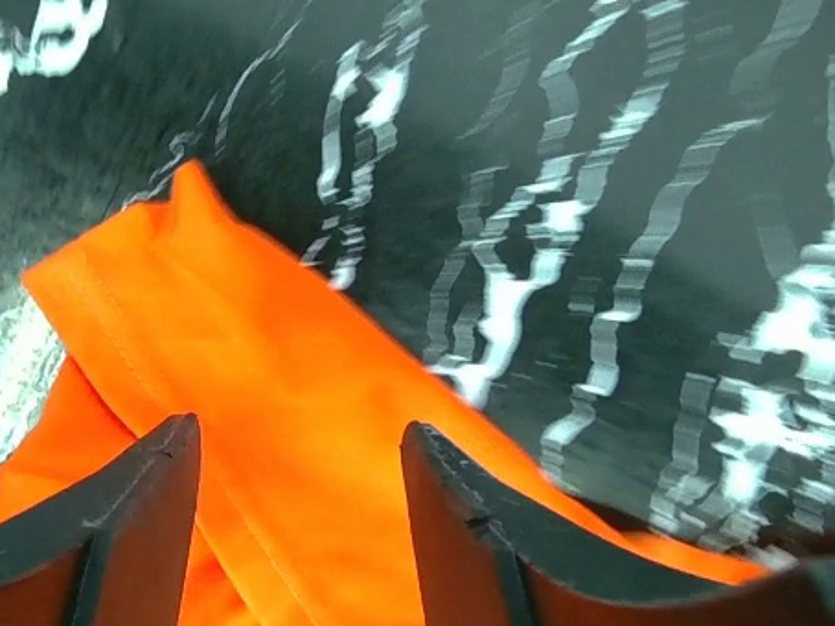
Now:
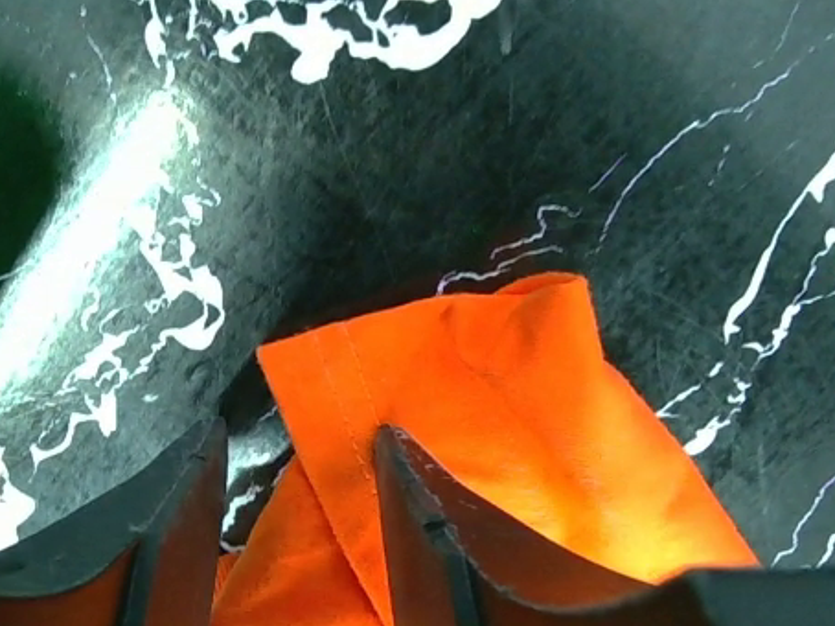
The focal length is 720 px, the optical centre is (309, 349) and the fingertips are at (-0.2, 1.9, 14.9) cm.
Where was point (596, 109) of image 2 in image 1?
[187, 70]
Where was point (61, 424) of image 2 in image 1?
out of view
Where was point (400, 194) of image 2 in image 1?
[77, 152]
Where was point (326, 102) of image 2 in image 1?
[12, 103]
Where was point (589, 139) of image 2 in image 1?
[188, 88]
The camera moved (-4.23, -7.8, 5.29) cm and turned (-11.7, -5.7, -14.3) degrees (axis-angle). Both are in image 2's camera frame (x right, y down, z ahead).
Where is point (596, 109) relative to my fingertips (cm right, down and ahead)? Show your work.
In image 1: (187, 70)
Lens distortion: small
With the camera's turn undone = (187, 70) rotated by (11.7, 5.7, 14.3) degrees = (349, -128)
Disparity in x = 349 - 596 = -247 px
Pixels from centre = 349 - 309 = 40 px
Depth = (focal length · move right - pixels from centre · move ahead) / disparity = (720 · (-4.23) - 40 · 5.29) / (-247) = (-3045.6 - 211.6) / (-247) = -3257.2 / (-247) = 13.2 cm
Right of the camera = (x - centre x) · depth / focal length = (596 - 309) · 13.2 / 720 = 5.3 cm
Down from the camera = (y - centre y) · depth / focal length = (109 - 349) · 13.2 / 720 = -4.4 cm
Offset = (right, down, depth) - fingertips = (5.3, -4.4, 13.2) - (-0.2, 1.9, 14.9) = (5.5, -6.3, -1.7) cm
If I closed now, would that point be between the fingertips? no
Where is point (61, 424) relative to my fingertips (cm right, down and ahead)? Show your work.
In image 1: out of view, so can't triangulate
Depth by eye ≈ 15.6 cm
Right of the camera = (x - centre x) · depth / focal length = (61 - 309) · 15.6 / 720 = -5.4 cm
Down from the camera = (y - centre y) · depth / focal length = (424 - 349) · 15.6 / 720 = 1.6 cm
Offset = (right, down, depth) - fingertips = (-5.4, 1.6, 15.6) - (-0.2, 1.9, 14.9) = (-5.2, -0.3, 0.7) cm
If I closed now, would that point be between the fingertips? no
